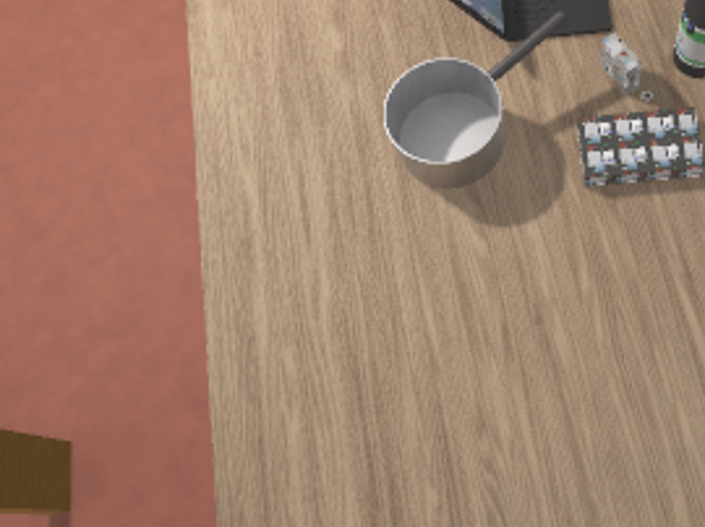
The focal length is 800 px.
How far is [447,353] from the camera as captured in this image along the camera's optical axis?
131.9cm

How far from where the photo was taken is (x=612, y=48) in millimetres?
1310

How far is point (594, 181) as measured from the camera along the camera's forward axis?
132.1 cm

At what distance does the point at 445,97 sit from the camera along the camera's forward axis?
1.455 m

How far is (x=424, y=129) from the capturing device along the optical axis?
56.90 inches

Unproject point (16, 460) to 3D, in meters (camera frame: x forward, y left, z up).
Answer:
(2.136, 0.731, -0.425)

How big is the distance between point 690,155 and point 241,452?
85.6 cm

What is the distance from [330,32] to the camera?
156.0cm

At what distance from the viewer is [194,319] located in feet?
7.841

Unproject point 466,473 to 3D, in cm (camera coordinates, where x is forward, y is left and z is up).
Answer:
(126.0, -17.3, -31.1)

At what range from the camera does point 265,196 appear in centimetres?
148.2

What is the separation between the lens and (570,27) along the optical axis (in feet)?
4.690

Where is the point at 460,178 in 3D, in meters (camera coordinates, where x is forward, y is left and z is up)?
(1.363, -0.181, 0.142)
